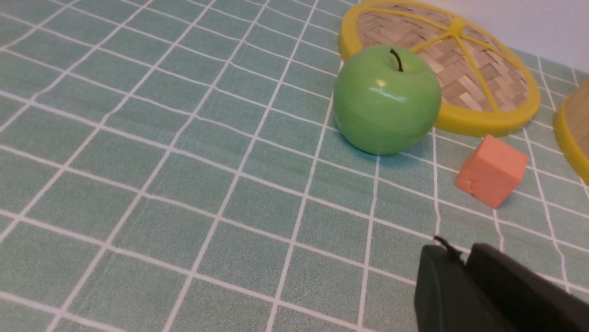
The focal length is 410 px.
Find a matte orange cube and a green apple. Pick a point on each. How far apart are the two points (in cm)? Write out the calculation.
Matte orange cube: at (491, 173), depth ≈ 30.7 cm
Green apple: at (387, 91), depth ≈ 28.3 cm
Difference across the image ≈ 9.9 cm
Depth difference = 30.7 - 28.3 = 2.4 cm
Distance = sqrt(difference across the image^2 + depth difference^2) = sqrt(9.9^2 + 2.4^2) = 10.2 cm
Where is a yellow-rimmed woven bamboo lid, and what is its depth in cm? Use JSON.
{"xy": [487, 82], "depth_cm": 40.4}
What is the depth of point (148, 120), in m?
0.292
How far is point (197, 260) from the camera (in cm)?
23.1
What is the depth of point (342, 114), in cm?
30.5
